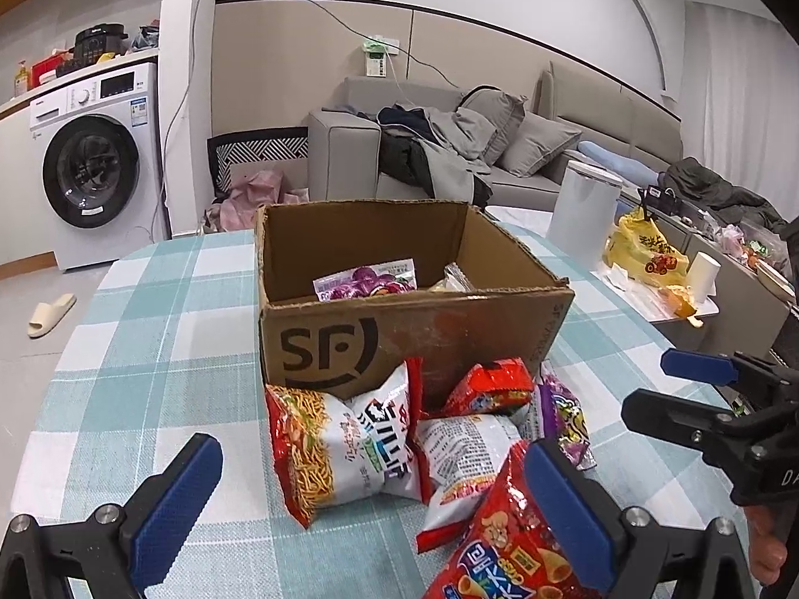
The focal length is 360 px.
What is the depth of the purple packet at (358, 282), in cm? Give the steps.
Real size ≈ 8.4 cm
Opposite edges: (314, 290), (415, 274)
Size in pixels = √((415 − 314)² + (290 − 274)²) = 102 px
Depth = focal length × real size ÷ size in pixels = 360 × 8.4 ÷ 102 = 29.6 cm
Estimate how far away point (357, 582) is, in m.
0.171
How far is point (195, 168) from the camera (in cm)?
136.6
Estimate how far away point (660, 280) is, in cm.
72.4
